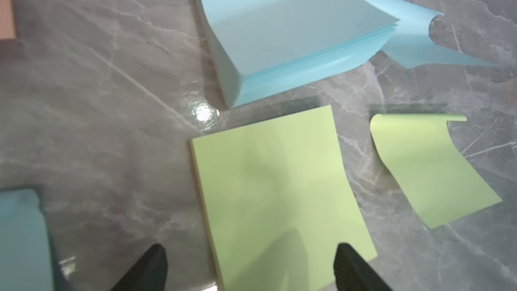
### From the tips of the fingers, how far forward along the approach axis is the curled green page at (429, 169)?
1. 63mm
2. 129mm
1

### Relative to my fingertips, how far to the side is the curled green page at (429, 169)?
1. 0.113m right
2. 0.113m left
1

